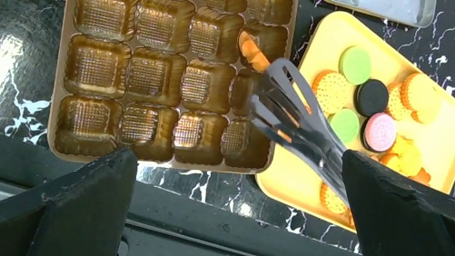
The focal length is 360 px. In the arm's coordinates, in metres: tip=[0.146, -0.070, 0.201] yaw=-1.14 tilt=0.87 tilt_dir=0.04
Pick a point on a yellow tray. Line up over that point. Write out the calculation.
Yellow tray: pixel (444, 137)
Where the gripper would land: (157, 118)
Gap right in the image: about 0.403 m
Gap up in the image: about -0.039 m
Image right, in the arm's axes = (cos(yaw), sin(yaw)) = (cos(-1.14), sin(-1.14)) = (0.418, -0.909)
Image up, in the arm's axes = (-sin(yaw), cos(yaw)) = (0.909, 0.418)
Move = gap right * image right + gap up * image up = 0.403 * (0.418, -0.909) + (-0.039) * (0.909, 0.418) = (0.133, -0.383) m
Target = tip + move = (0.146, -0.070) + (0.133, -0.383) = (0.279, -0.453) m
Distance to move = sqrt(0.133^2 + (-0.383)^2) = 0.405 m
Lined up to begin with (within 0.02 m)? 0.405 >= 0.02, so no
